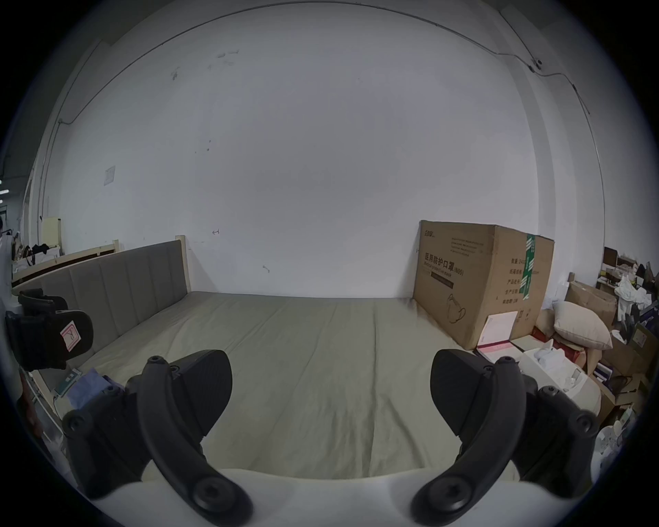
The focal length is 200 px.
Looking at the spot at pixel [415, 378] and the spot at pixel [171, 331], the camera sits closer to the spot at pixel [415, 378].
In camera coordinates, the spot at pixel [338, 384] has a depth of 49 cm.
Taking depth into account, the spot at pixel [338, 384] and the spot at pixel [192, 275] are 118 cm apart.
